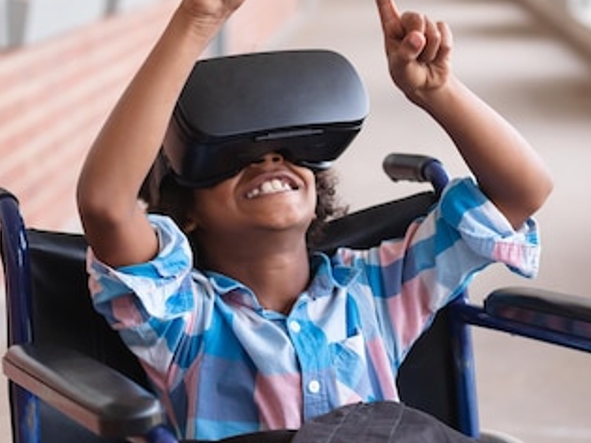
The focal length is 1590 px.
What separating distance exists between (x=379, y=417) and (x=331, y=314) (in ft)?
0.77

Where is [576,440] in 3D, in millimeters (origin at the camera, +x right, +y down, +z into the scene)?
(561, 436, 3150)

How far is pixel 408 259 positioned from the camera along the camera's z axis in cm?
180

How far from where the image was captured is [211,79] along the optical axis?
164cm

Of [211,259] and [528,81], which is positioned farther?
[528,81]

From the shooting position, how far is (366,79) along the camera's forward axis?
9.50 metres

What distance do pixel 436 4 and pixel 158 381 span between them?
15006 millimetres

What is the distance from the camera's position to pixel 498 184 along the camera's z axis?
1.71 m

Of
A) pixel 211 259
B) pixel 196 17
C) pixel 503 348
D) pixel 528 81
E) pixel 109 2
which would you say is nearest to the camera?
pixel 196 17

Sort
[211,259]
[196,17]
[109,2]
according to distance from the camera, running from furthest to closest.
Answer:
[109,2], [211,259], [196,17]

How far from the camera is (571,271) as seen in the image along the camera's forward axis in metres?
4.59

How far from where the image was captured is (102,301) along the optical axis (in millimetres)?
1621

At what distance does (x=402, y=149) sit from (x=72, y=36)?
2.30 m

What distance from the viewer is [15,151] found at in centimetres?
416

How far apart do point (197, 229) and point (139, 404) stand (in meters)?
0.51

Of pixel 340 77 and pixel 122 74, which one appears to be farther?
pixel 122 74

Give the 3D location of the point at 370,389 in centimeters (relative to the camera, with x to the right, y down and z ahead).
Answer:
(8, 18, 170)

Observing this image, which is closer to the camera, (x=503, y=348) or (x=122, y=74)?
(x=503, y=348)

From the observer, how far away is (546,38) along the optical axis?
40.9ft

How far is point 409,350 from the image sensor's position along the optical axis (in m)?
1.86

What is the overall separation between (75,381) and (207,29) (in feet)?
1.20

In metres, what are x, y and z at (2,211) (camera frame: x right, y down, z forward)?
(-0.31, -0.01, 1.71)

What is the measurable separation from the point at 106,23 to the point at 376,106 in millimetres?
3235
